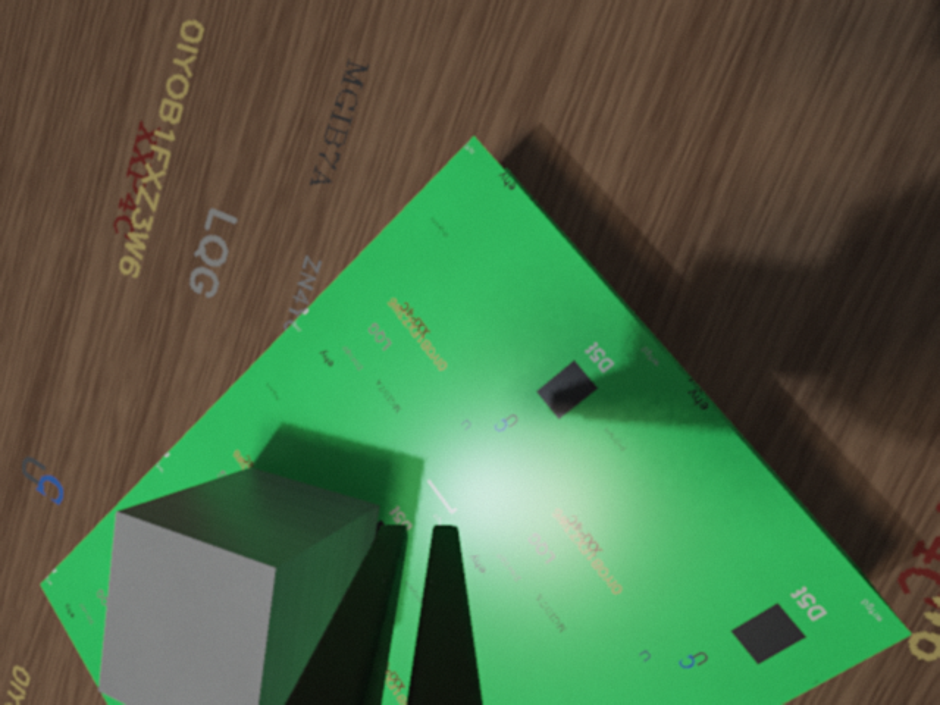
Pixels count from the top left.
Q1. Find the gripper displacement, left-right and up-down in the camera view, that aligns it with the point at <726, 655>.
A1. Right: 7.7 cm; down: 5.0 cm.

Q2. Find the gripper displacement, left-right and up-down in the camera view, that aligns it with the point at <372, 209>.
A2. Left: 2.7 cm; up: 6.3 cm.

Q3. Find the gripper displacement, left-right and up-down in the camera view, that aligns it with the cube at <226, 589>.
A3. Left: 4.9 cm; down: 2.7 cm.

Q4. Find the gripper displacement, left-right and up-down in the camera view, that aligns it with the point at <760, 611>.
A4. Right: 8.4 cm; down: 3.7 cm.

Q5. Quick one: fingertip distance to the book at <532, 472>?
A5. About 5.8 cm.

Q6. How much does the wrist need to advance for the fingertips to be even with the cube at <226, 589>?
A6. About 1.9 cm.

